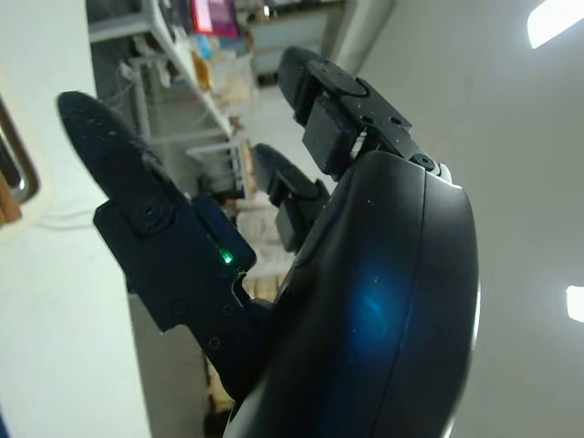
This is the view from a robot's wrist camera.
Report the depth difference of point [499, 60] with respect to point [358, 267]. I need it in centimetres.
approx. 185 centimeters
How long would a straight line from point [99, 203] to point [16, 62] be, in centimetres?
approx. 24 centimeters
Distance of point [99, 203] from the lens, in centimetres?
approx. 51 centimeters
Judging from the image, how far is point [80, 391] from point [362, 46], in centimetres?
approx. 421 centimeters
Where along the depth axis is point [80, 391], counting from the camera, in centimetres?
approx. 41 centimeters
